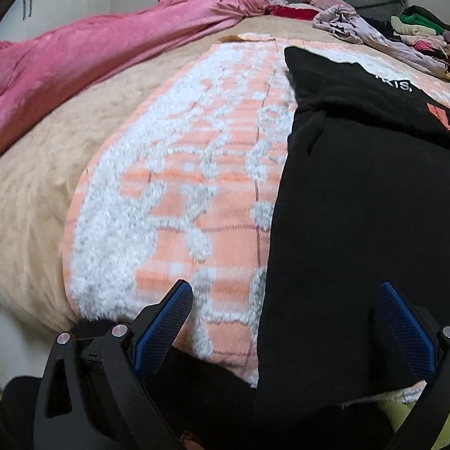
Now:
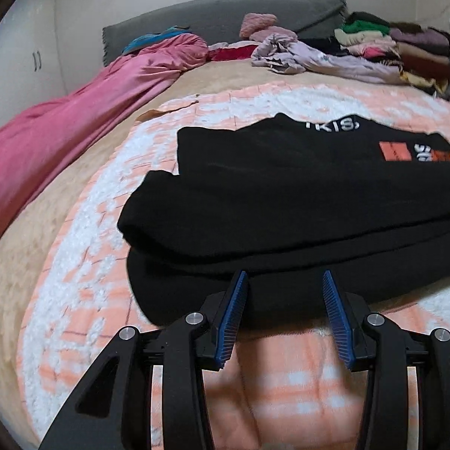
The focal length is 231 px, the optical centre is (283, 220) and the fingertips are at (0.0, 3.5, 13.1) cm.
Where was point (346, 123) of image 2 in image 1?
[404, 84]
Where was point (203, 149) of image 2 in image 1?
[311, 63]
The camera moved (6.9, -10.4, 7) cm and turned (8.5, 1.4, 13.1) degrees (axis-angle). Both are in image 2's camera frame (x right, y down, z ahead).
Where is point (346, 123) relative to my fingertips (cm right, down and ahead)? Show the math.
In image 1: (404, 84)
Lens distortion: too large to triangulate
Estimated depth ≈ 30.8 cm
Right of the camera ≈ 9.2 cm
Down from the camera ≈ -14.1 cm
From the fingertips = (right, down, depth) − fingertips = (9.2, -14.1, 30.8) − (0.0, 3.5, 13.1) = (9.2, -17.6, 17.7) cm
Would the fingertips close on that exact spot? no
